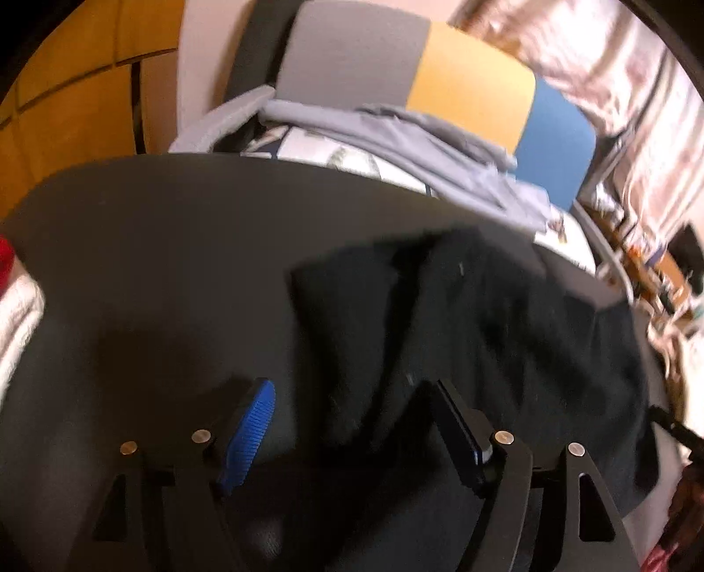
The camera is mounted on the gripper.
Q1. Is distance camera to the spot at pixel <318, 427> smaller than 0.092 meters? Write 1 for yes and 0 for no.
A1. 0

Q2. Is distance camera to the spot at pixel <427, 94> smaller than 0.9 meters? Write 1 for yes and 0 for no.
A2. 1

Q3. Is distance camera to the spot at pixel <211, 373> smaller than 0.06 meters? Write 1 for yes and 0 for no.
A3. 0

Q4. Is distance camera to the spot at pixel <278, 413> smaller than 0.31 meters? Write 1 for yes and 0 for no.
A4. 1

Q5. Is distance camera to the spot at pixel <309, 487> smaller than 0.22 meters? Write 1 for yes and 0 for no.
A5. 1

